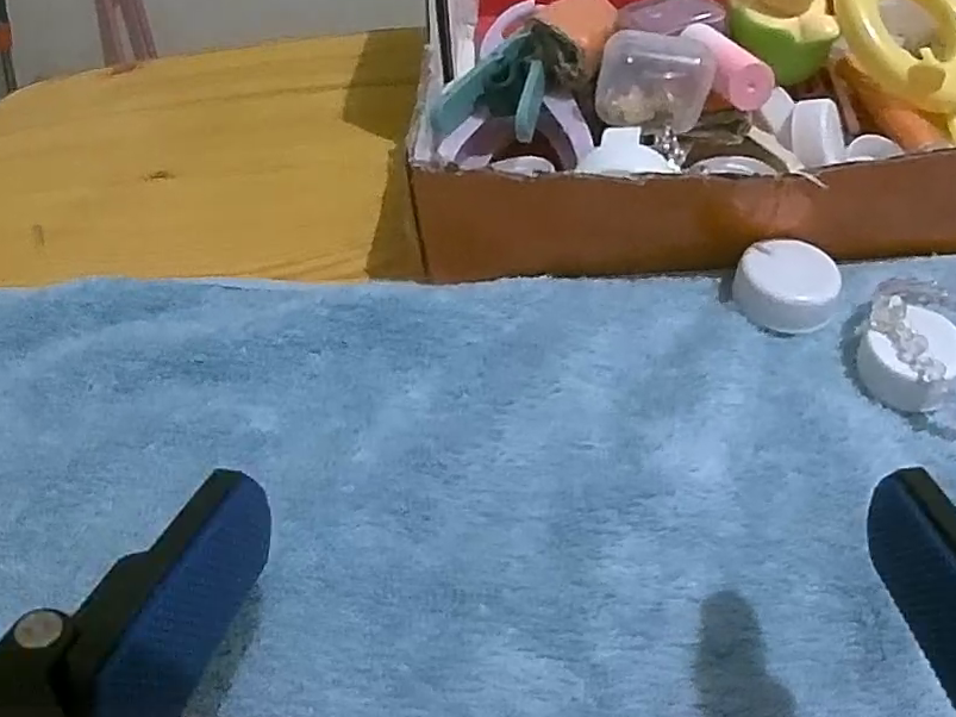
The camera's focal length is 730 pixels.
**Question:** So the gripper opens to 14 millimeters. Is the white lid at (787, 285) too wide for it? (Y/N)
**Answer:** Y

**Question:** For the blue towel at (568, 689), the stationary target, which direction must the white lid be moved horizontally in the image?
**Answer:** left

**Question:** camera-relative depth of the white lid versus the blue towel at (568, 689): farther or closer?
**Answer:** farther

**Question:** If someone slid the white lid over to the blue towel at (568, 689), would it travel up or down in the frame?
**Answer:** down

